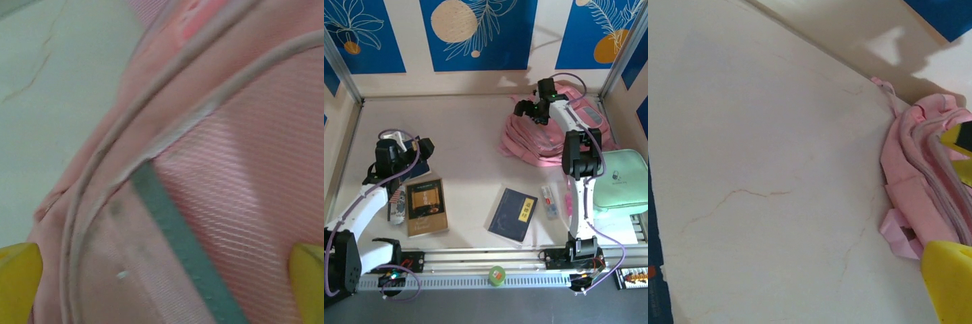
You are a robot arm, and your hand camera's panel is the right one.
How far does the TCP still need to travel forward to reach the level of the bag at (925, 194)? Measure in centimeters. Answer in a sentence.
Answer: Measured along the approach axis, the fingertips are short of the bag at (925, 194) by 24.9 centimeters.
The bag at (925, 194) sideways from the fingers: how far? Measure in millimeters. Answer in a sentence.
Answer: The off-center distance of the bag at (925, 194) from the gripper centerline is 201 millimeters to the right.
